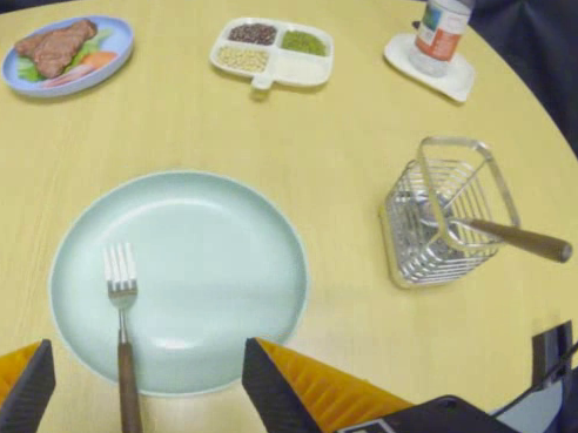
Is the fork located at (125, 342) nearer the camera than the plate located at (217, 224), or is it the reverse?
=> The fork.
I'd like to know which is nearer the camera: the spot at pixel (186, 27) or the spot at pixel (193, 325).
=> The spot at pixel (193, 325).
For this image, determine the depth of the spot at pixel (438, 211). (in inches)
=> 10.1 inches.
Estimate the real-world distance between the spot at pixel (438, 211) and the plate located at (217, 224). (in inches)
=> 7.2 inches.
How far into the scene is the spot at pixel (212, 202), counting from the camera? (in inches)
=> 13.1 inches.
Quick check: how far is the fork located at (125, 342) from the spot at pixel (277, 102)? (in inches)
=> 13.5 inches.
